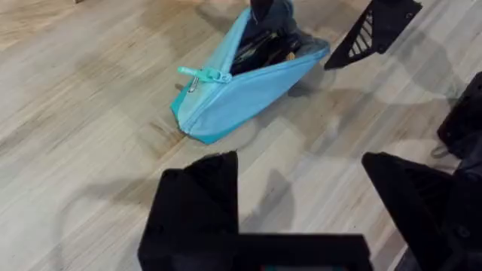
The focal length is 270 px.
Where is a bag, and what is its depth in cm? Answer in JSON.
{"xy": [221, 98], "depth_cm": 30.2}
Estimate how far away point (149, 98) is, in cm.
37.3
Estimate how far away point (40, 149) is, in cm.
32.5
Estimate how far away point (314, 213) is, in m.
0.401
